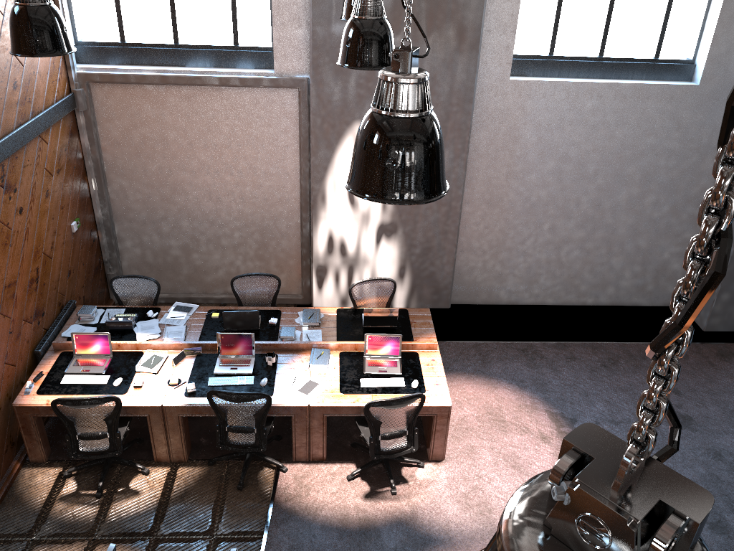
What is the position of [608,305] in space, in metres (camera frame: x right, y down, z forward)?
(3.52, 0.44, 9.25)

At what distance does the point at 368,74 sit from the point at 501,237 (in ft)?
9.56

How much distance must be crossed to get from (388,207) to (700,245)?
7.59m

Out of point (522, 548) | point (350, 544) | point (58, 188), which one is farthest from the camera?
point (58, 188)

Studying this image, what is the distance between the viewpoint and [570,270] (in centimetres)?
894

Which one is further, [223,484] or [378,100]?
[223,484]

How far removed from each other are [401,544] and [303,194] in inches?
174

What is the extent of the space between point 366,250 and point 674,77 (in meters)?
4.37

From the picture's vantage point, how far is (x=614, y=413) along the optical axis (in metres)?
7.18

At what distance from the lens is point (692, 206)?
28.0 ft

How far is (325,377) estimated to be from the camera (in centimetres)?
639

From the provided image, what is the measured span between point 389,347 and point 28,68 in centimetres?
460

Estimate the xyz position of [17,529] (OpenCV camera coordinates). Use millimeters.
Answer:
(-3062, 2226, 5569)

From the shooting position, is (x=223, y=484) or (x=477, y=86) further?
(x=477, y=86)

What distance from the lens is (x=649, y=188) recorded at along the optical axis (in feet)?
27.5

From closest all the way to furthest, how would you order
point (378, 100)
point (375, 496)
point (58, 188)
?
point (378, 100) < point (375, 496) < point (58, 188)

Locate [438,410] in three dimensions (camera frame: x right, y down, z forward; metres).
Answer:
(0.69, 1.30, 6.13)

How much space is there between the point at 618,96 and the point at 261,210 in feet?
15.3

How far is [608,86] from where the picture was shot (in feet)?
25.2

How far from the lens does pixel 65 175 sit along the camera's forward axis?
7.26 meters

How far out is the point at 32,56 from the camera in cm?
449

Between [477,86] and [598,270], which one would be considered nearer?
[477,86]

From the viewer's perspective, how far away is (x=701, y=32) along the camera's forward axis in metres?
7.66
